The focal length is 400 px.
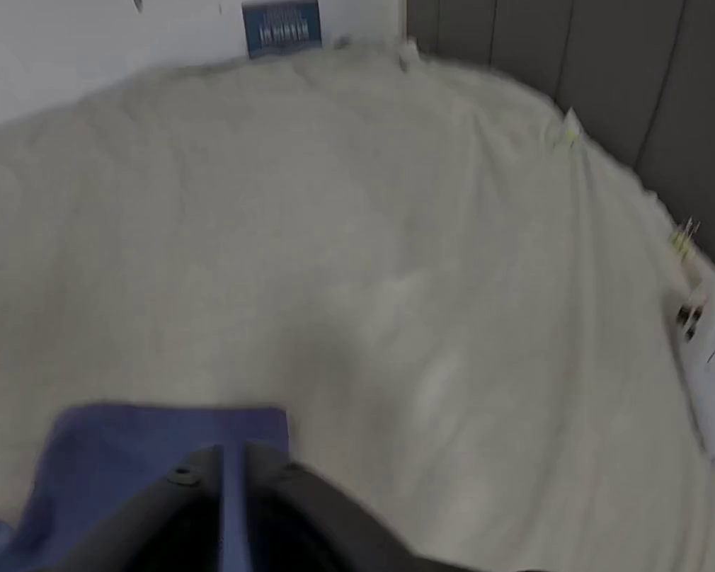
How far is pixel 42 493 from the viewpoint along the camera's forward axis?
16.8 centimetres

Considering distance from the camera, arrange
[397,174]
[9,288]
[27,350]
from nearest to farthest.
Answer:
1. [27,350]
2. [9,288]
3. [397,174]

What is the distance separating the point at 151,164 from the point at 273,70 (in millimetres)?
357

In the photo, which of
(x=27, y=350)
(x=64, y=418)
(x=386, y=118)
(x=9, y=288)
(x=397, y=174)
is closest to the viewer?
(x=64, y=418)

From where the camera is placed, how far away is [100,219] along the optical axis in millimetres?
339

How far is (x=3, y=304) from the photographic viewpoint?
256 millimetres

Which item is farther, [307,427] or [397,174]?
[397,174]

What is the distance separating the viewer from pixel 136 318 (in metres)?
0.27

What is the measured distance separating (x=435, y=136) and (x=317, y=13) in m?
0.59

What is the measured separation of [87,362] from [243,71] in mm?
620

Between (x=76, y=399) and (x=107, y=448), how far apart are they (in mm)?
48

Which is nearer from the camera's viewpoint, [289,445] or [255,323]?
[289,445]

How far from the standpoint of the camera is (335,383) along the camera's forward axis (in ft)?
0.82

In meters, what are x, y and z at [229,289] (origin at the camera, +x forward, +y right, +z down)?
(0.291, -0.095, 0.003)

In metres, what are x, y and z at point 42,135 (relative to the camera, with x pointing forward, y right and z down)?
(0.496, -0.513, -0.261)

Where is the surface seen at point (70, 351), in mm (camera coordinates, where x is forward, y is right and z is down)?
(239, -206, 52)

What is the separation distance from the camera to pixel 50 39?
1.880 ft

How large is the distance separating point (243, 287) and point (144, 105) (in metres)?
0.47

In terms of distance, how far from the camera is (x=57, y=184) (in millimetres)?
385

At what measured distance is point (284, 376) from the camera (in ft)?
0.82

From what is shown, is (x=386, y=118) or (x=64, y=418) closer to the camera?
(x=64, y=418)

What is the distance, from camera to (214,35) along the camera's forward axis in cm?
74.3

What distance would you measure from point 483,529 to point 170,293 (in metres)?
0.27
